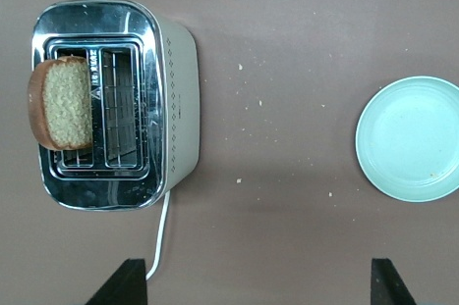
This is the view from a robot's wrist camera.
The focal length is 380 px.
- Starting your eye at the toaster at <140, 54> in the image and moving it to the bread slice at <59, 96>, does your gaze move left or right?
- left
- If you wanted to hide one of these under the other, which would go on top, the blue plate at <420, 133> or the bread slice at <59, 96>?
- the blue plate
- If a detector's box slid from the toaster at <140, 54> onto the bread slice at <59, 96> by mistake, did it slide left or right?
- left
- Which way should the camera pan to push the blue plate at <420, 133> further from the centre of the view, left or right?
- left
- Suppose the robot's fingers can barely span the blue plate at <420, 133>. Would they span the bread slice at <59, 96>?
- yes
